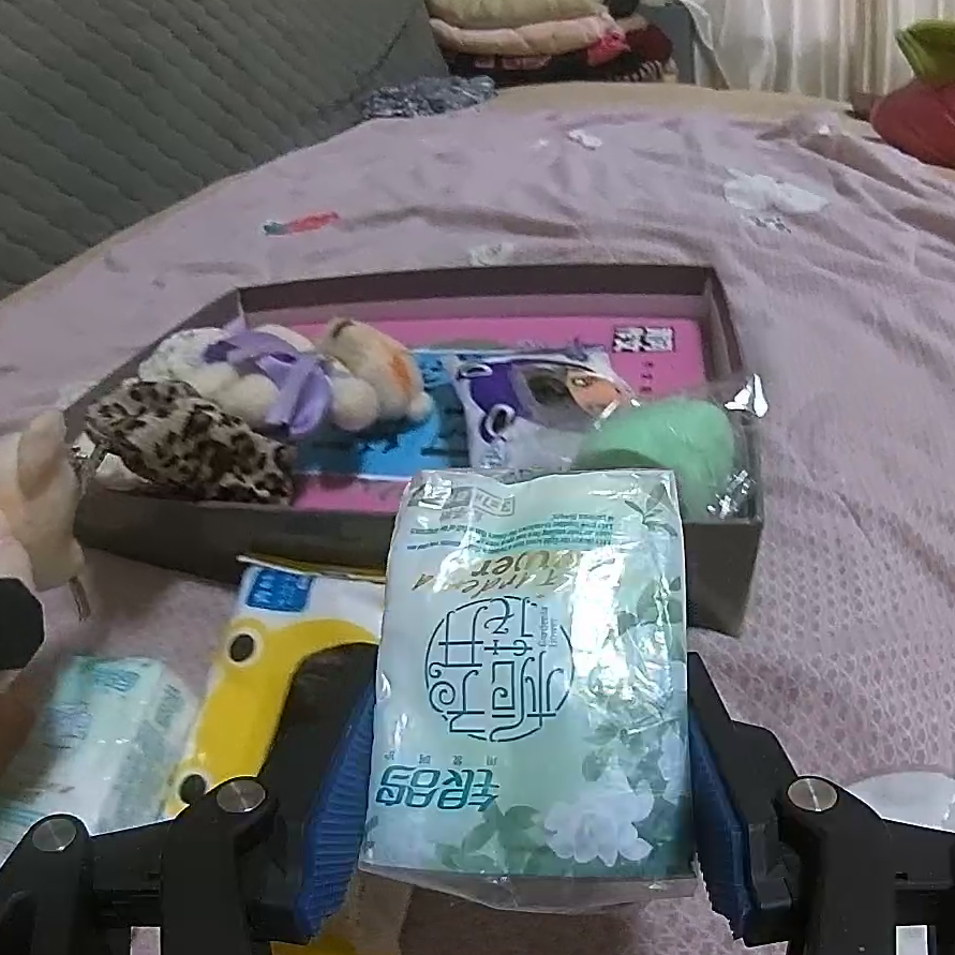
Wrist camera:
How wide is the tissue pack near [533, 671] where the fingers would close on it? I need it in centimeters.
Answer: I'd estimate 5.1 cm.
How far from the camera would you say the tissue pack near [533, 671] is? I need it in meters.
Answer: Approximately 0.103 m.
